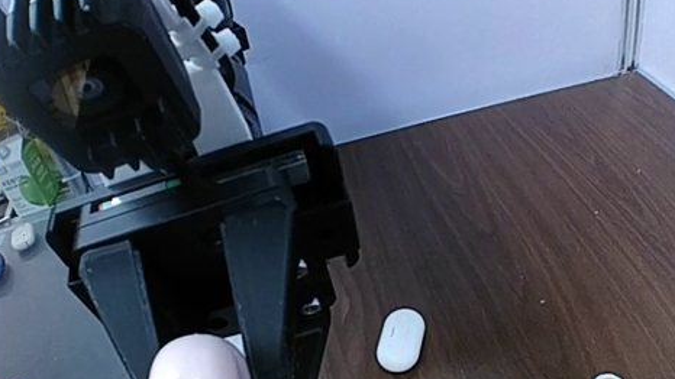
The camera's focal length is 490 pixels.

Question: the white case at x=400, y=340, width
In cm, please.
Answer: 4.4 cm

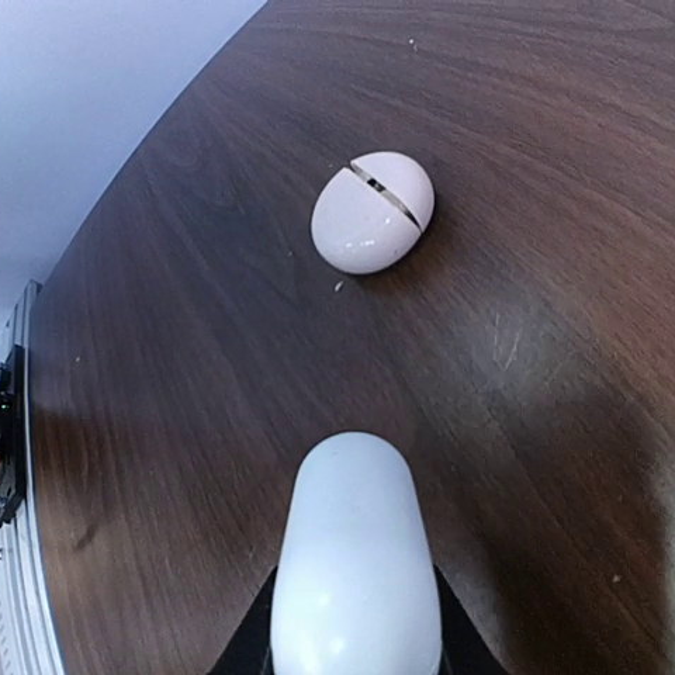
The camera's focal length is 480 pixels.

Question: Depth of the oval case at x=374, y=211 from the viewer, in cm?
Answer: 16.7 cm

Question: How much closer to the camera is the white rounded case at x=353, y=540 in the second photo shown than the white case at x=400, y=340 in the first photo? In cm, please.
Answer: 36.2 cm

